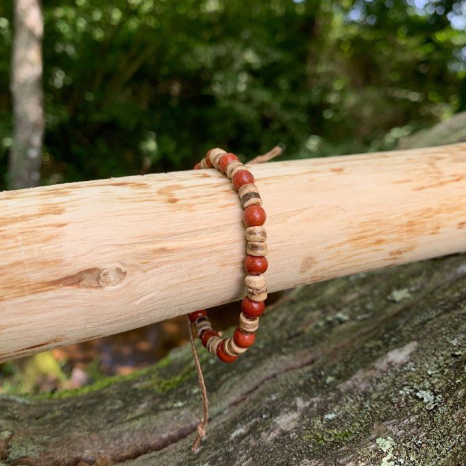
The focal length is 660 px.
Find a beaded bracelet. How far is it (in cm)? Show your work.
Location: (249, 263)
Edge pixels: (235, 360), (237, 158)
Span in the image = sqrt((237 - 235)**2 + (360 - 158)**2) = 202 px
Physical span ~ 6.6 cm
Depth = focal length * physical span / span in the image = 660 * 6.6 / 202 = 21.6 cm
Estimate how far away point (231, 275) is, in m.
0.214
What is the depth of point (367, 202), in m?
0.230
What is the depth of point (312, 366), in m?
0.279
